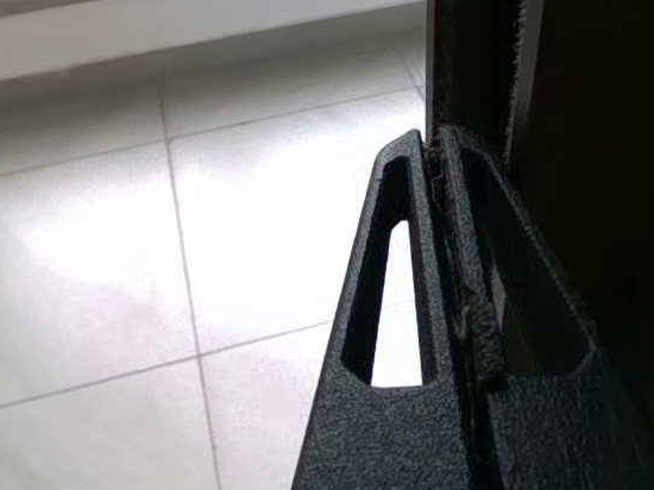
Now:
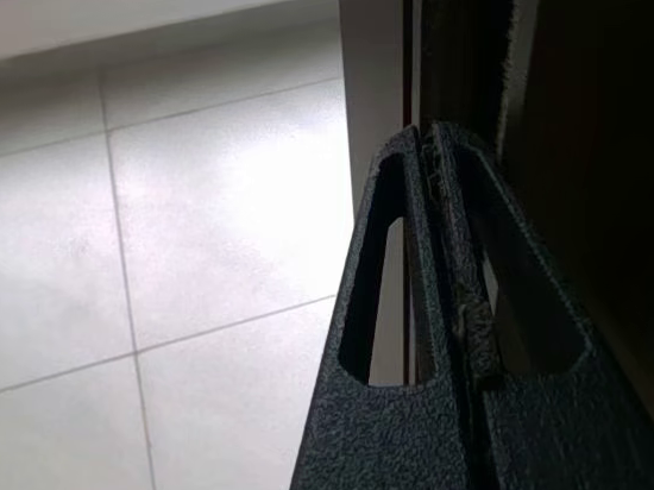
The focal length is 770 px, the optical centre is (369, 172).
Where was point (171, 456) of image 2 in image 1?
[235, 457]
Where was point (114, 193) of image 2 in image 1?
[175, 200]
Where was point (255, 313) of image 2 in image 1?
[314, 320]
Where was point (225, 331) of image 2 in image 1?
[285, 337]
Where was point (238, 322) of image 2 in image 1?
[298, 329]
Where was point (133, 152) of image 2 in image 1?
[192, 161]
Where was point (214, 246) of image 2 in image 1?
[273, 254]
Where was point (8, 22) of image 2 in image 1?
[75, 32]
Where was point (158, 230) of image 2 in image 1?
[219, 236]
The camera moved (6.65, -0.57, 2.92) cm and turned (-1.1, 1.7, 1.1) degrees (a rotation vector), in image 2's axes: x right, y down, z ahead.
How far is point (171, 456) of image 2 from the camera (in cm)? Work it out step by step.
In image 1: (235, 457)
Lens distortion: small
Corrected for the turn = (235, 457) rotated by (1.1, -1.7, -1.1) degrees = (218, 445)
Shift in x = 218 - 171 = 47 px
Pixels from centre = 218 - 369 = -151 px
Depth = (focal length * move right - pixels from centre * move ahead) / shift = (770 * 6.65 - (-151) * 2.92) / 47 = (5120.5 - (-440.92)) / 47 = 5561.42 / 47 = 118.3 cm
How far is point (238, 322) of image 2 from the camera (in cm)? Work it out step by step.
In image 1: (298, 329)
Lens distortion: small
Corrected for the turn = (298, 329) rotated by (1.1, -1.7, -1.1) degrees = (278, 316)
Shift in x = 278 - 238 = 40 px
Pixels from centre = 278 - 369 = -91 px
Depth = (focal length * move right - pixels from centre * move ahead) / shift = (770 * 6.65 - (-91) * 2.92) / 40 = (5120.5 - (-265.72)) / 40 = 5386.22 / 40 = 134.7 cm
